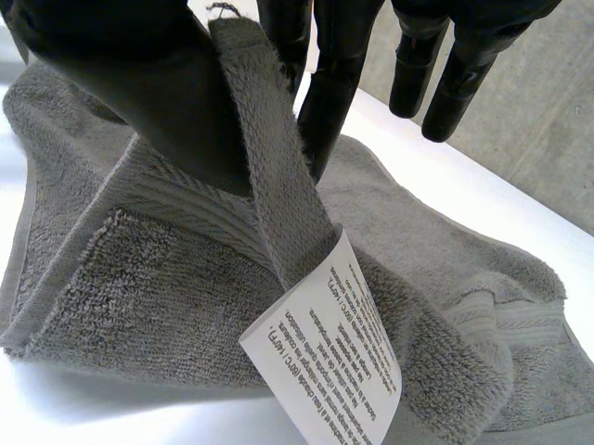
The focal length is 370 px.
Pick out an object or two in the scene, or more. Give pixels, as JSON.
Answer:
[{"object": "white care label", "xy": [335, 343]}]

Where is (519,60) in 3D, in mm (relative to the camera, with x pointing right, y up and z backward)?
(395, 279, -635)

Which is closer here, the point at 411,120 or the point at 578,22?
the point at 578,22

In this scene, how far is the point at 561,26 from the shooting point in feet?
1.900

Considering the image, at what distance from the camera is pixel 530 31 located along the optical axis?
2.023 feet

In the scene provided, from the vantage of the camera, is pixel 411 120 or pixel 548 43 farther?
pixel 411 120

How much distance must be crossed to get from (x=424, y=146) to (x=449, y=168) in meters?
0.082

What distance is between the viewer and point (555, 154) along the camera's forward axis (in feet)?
1.957

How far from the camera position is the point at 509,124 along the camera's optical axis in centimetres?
65.7

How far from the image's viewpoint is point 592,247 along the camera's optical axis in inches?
20.84

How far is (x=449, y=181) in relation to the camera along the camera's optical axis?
609mm

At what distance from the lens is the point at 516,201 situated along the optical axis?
0.601 meters

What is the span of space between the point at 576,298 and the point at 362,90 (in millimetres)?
709

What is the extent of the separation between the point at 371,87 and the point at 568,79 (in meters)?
0.450

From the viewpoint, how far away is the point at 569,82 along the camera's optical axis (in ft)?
1.884

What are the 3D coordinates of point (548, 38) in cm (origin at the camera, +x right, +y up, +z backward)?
(41.8, 29.8, -59.5)

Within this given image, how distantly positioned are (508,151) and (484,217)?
0.207m
